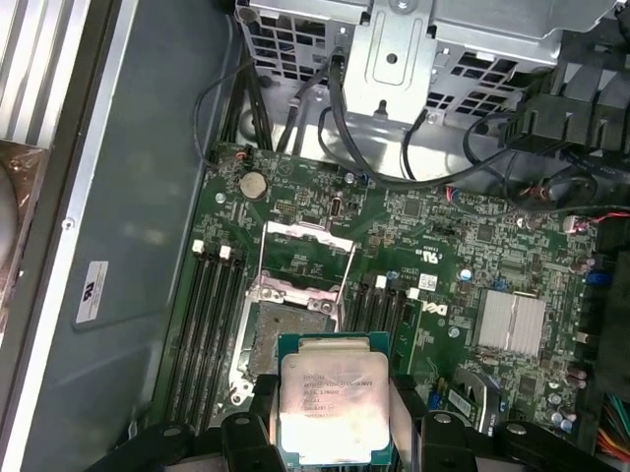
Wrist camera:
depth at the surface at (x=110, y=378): 0.230 meters
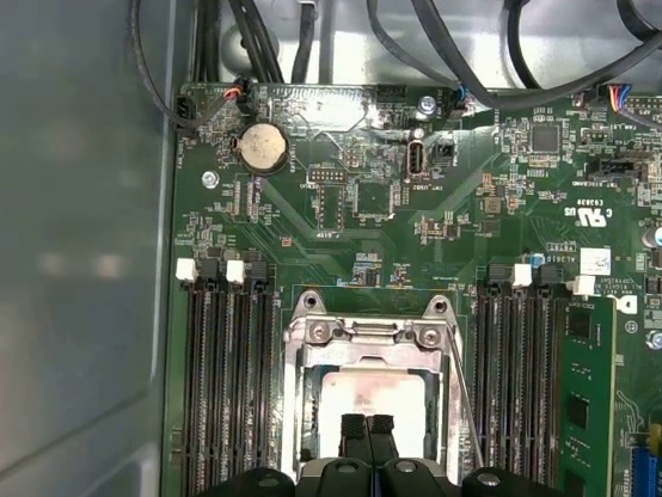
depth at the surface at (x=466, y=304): 0.202 meters
